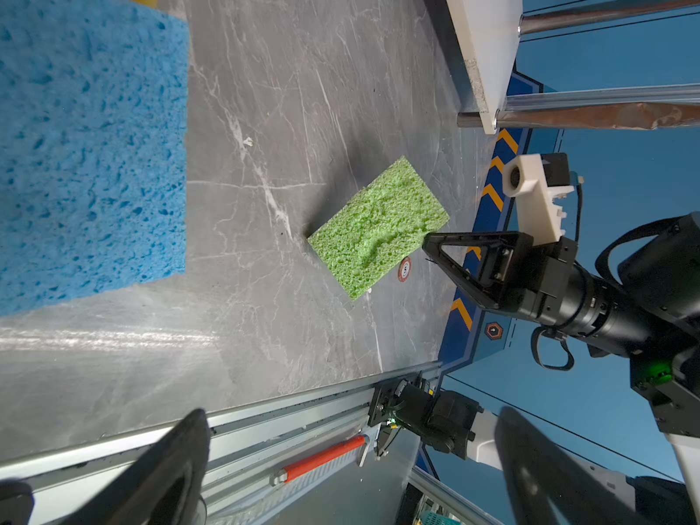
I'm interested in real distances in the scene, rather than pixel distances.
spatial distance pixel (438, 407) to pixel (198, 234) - 18.4 inches
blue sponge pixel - (62, 150)
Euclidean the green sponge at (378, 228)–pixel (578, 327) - 7.4 inches
